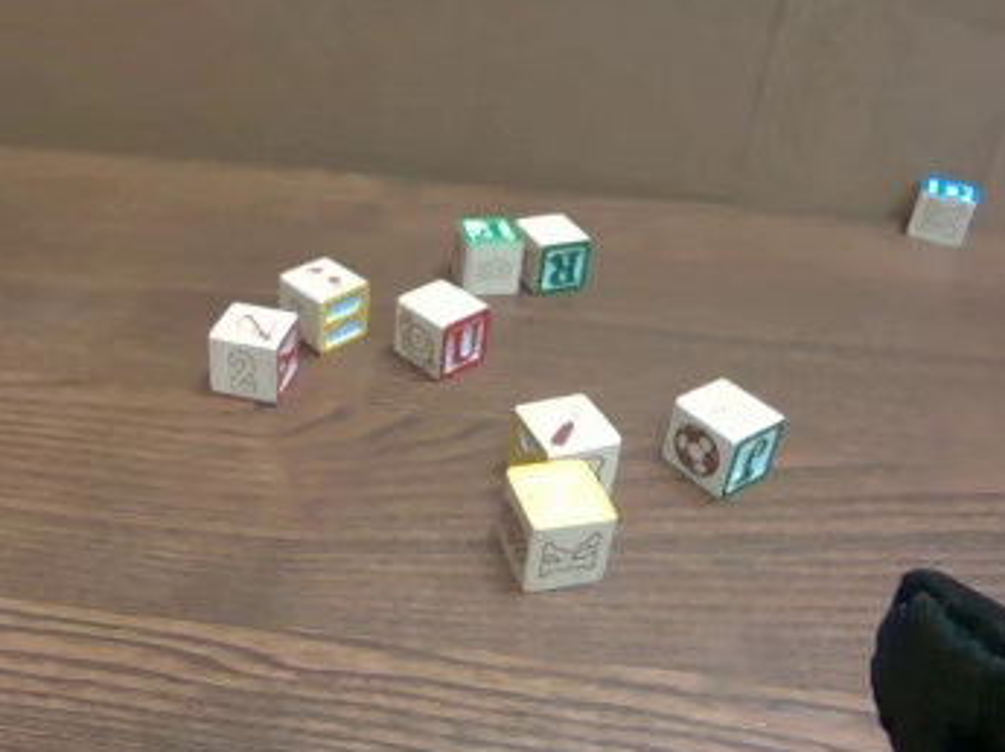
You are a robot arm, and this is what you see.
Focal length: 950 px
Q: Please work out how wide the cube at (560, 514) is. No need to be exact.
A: 4 cm.
